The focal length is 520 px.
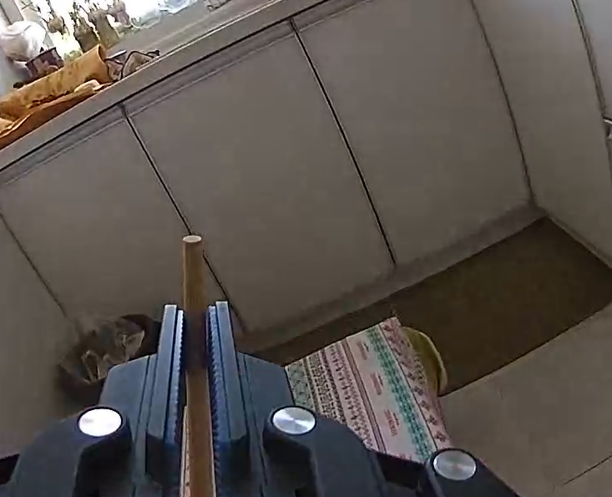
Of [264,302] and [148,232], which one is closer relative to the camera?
[148,232]

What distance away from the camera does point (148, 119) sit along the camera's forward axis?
3.326 feet

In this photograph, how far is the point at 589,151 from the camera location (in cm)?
85.1

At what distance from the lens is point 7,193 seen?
1.034 metres

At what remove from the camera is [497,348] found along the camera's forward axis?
1013 millimetres

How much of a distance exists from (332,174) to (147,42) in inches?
30.30

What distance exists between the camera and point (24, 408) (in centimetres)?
89.0

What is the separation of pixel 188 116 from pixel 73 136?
0.255 metres

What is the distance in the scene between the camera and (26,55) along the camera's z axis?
137.6cm

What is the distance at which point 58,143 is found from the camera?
3.296ft

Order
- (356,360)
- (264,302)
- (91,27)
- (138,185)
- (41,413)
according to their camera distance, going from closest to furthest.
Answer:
(356,360), (41,413), (138,185), (264,302), (91,27)

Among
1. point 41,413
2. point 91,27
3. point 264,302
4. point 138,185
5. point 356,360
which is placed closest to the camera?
point 356,360

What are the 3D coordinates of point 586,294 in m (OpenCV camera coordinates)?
(0.620, 0.112, 1.007)

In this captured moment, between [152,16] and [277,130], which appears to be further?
[152,16]

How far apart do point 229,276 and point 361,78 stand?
0.540 metres

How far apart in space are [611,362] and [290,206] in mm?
761

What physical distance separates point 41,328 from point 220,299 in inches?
16.88

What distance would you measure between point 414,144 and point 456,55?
0.727ft

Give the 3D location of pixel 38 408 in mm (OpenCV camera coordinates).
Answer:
(-535, 347, 932)

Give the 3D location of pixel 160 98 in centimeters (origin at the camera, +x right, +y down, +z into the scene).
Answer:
(-29.5, -30.8, 100.1)

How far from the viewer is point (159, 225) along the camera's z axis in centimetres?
111.8

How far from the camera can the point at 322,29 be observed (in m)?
0.990

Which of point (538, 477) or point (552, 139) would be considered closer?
point (538, 477)
